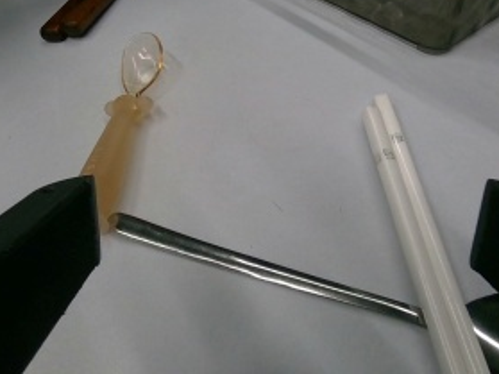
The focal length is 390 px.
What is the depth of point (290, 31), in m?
0.248
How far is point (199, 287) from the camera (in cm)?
14.5
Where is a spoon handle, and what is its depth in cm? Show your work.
Position in the image: (106, 165)
Edges: (91, 153), (127, 165)
Size in the image = sqrt((127 - 91)^2 + (165 - 153)^2) = 38 px
Actual size: about 1.7 cm
Distance = focal length * actual size / size in the image = 390 * 1.7 / 38 = 17.4 cm
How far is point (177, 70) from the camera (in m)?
0.237
